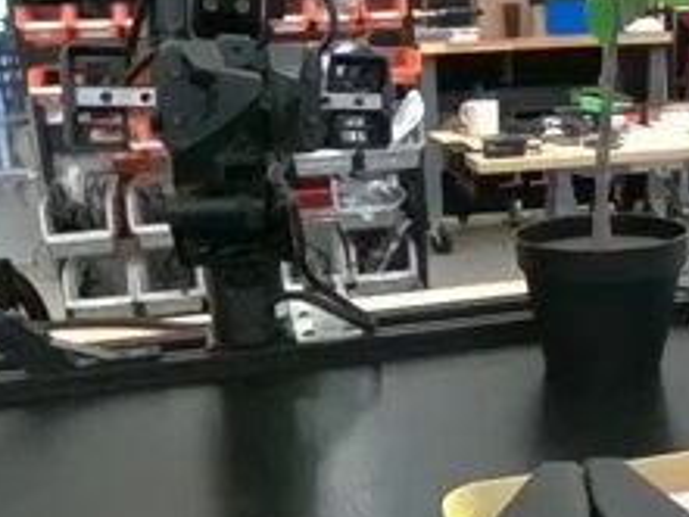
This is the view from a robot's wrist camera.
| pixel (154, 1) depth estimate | 25.5 in. |
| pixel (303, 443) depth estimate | 24.1 in. |
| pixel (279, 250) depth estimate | 29.6 in. |
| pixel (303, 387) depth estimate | 27.8 in. |
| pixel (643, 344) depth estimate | 25.8 in. |
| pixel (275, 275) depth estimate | 29.8 in. |
